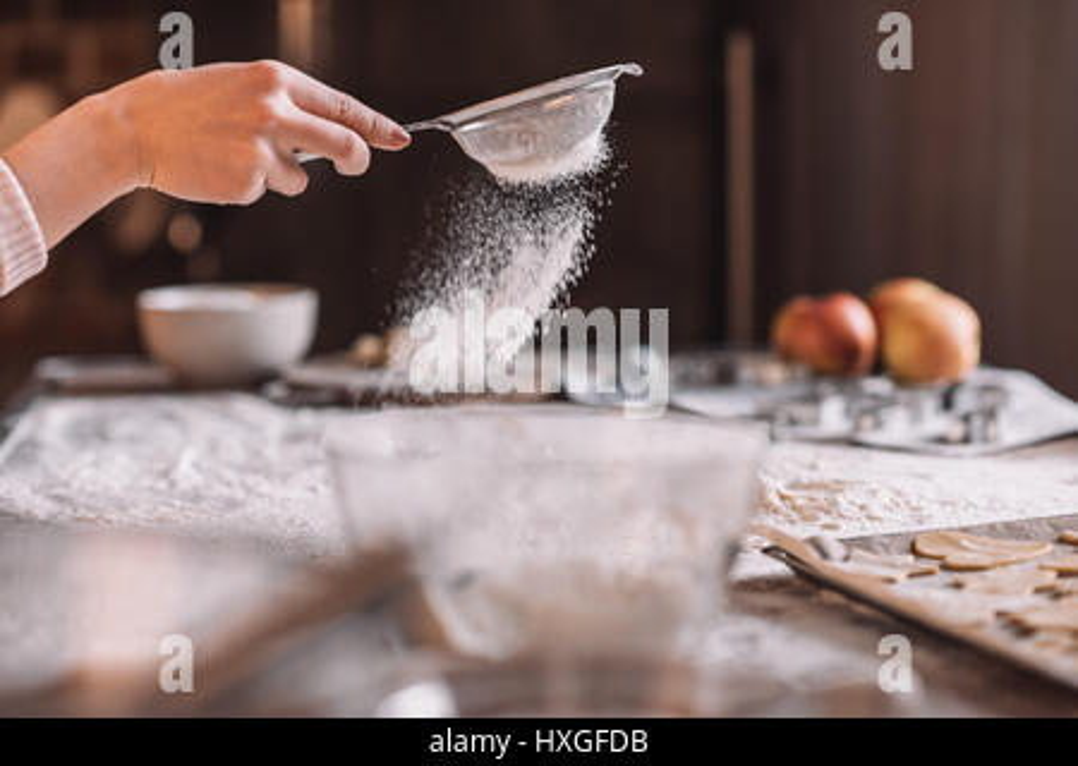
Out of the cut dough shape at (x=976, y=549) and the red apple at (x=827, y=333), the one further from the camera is the red apple.
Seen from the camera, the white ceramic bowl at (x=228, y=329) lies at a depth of 1.620 meters.
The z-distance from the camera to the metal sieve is 1.223 meters.
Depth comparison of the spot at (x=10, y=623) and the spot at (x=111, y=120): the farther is the spot at (x=111, y=120).
